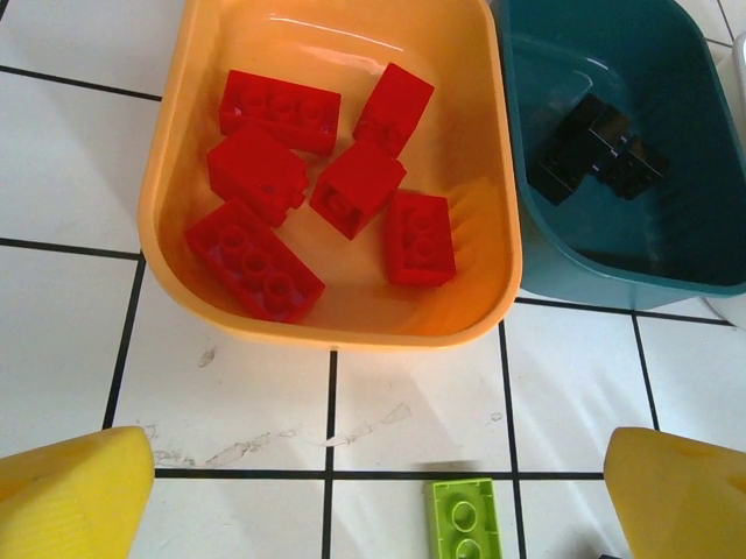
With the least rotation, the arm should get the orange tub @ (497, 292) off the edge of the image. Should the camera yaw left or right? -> left
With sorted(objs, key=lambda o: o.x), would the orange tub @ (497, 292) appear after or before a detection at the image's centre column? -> after
